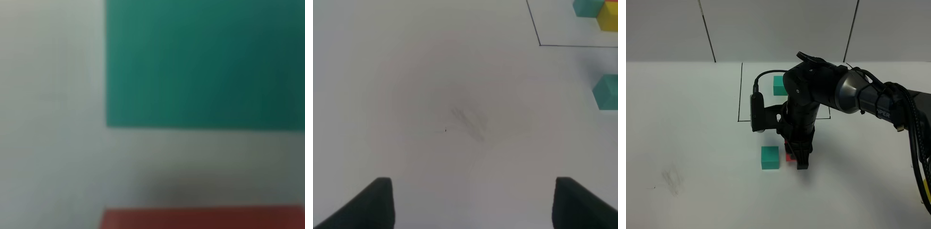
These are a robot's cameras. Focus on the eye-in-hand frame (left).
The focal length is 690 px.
<question>How far off is the loose teal block at (x=211, y=14) from whoever took this picture? No need to be exact.</question>
<answer>Roughly 163 millimetres.</answer>
<question>Distance of the spot at (x=13, y=1) from the lens? No need to be exact.</question>
<answer>Its depth is about 161 millimetres.</answer>
<question>Can you tell how far the spot at (x=233, y=155) is from the camera? No need to be exact.</question>
<answer>I'd say 172 millimetres.</answer>
<question>The loose teal block at (x=211, y=14) from the spot at (x=189, y=158), distance? No need to be exact.</question>
<answer>Just about 36 millimetres.</answer>
<question>Between the spot at (x=294, y=48) and the spot at (x=13, y=1), how far is it? No need to be exact.</question>
<answer>They're about 66 millimetres apart.</answer>
<question>What's the z-distance of the spot at (x=26, y=196) from the camera? No need to be exact.</question>
<answer>Estimated at 171 millimetres.</answer>
<question>Tell me how far into the scene the spot at (x=294, y=48) sits, measured from the camera. No need to be exact.</question>
<answer>Roughly 167 millimetres from the viewpoint.</answer>
